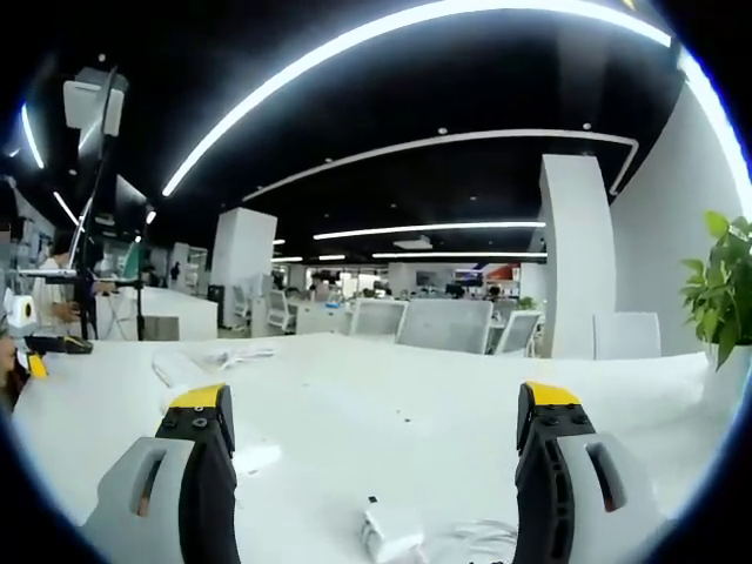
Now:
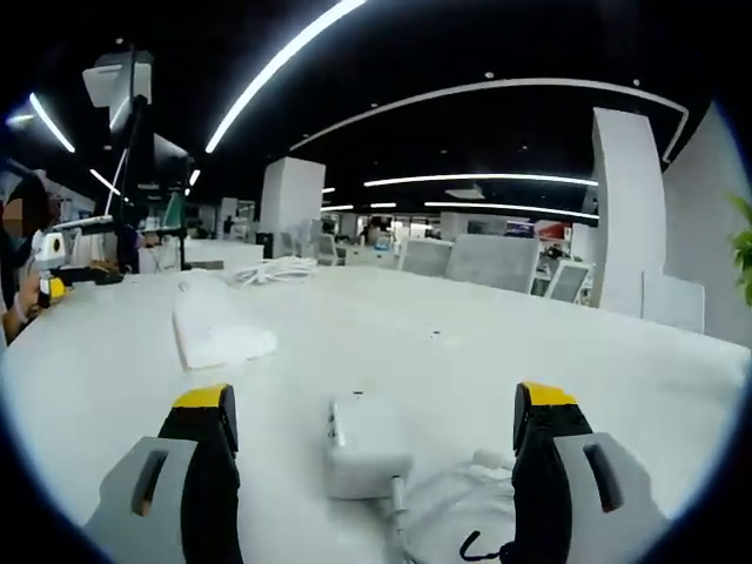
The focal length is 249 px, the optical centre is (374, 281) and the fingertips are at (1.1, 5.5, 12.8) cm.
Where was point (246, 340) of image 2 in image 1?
[247, 450]
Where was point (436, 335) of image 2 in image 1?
[409, 423]
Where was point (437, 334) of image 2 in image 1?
[410, 421]
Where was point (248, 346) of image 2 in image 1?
[251, 457]
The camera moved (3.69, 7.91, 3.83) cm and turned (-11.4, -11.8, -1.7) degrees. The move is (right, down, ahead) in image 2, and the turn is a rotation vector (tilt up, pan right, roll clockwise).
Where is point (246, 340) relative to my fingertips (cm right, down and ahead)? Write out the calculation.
Match in image 1: (247, 450)
Lens distortion: too large to triangulate
Depth ≈ 20.0 cm
Right of the camera ≈ -11.7 cm
Down from the camera ≈ 5.4 cm
From the fingertips = (right, down, depth) - fingertips = (-11.7, 5.4, 20.0) - (1.1, 5.5, 12.8) = (-12.8, -0.1, 7.2) cm
Between the fingers? no
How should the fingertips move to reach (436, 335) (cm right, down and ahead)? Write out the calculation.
Match in image 1: (409, 423)
Lens distortion: too large to triangulate
Depth ≈ 32.9 cm
Right of the camera ≈ 8.5 cm
Down from the camera ≈ 7.5 cm
From the fingertips = (right, down, depth) - fingertips = (8.5, 7.5, 32.9) - (1.1, 5.5, 12.8) = (7.4, 2.0, 20.1) cm
Between the fingers? no
